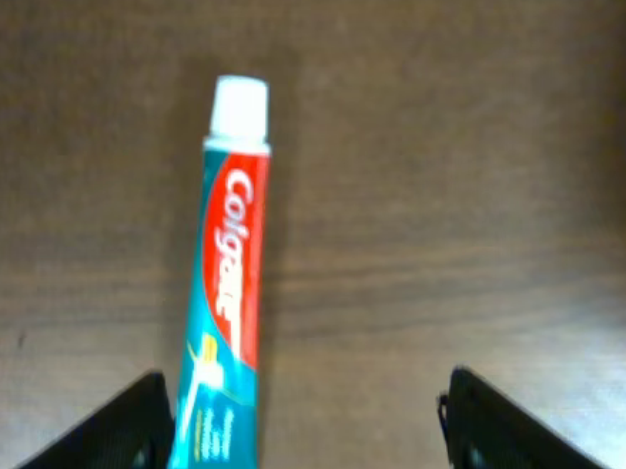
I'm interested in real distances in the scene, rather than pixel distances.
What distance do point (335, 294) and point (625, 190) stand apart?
111 millimetres

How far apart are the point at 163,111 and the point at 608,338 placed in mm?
181

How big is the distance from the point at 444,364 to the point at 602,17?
13.5 cm

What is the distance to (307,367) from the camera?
6.68 inches

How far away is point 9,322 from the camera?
6.61 inches

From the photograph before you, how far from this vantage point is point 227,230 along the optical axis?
0.474 ft

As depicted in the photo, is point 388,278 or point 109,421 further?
point 388,278

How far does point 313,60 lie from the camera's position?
16.1 centimetres

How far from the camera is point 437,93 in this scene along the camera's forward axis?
0.533 feet

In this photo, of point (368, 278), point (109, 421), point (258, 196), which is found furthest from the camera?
point (368, 278)

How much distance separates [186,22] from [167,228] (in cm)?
7.3

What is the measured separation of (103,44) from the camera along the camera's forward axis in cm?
16.1

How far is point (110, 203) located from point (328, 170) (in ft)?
0.26

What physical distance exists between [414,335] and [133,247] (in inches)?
4.19

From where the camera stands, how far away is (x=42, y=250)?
16.6 cm

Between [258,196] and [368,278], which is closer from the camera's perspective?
[258,196]

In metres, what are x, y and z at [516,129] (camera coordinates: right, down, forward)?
(0.072, -0.037, 0.164)

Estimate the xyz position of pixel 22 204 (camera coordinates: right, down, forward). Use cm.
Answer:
(-10.4, -1.1, 16.5)

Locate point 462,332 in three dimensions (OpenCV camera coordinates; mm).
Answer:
(55, 36, 169)

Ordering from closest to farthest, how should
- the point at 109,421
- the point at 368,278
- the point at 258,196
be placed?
1. the point at 109,421
2. the point at 258,196
3. the point at 368,278

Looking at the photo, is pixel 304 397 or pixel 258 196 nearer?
pixel 258 196

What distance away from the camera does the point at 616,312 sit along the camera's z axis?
16.9 cm

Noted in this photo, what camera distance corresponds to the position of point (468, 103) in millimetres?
163
